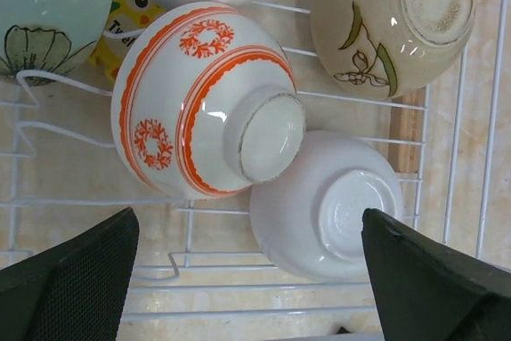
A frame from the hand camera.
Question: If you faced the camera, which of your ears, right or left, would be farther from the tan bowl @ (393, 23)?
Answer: Right

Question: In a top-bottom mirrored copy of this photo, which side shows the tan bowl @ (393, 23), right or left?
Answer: Right

